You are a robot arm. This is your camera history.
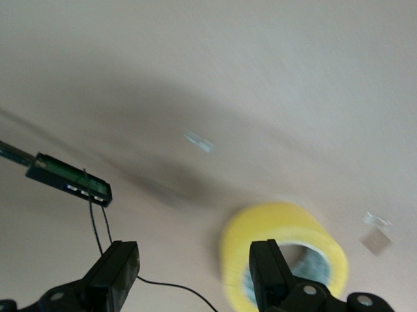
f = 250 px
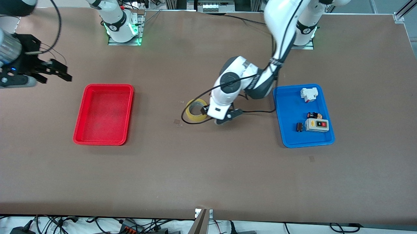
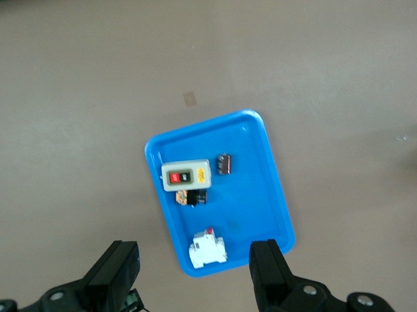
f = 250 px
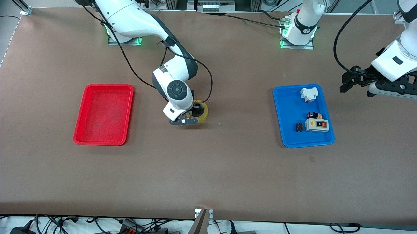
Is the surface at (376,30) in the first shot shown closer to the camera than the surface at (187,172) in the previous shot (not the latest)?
Yep
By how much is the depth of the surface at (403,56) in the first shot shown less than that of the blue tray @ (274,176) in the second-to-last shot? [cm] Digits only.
31.6
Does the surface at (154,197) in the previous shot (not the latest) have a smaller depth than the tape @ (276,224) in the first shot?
Nope
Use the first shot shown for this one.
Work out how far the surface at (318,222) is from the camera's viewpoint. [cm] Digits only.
27.0
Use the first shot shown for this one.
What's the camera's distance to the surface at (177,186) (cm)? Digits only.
25.3
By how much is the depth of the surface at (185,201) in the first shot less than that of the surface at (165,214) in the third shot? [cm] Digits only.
29.8
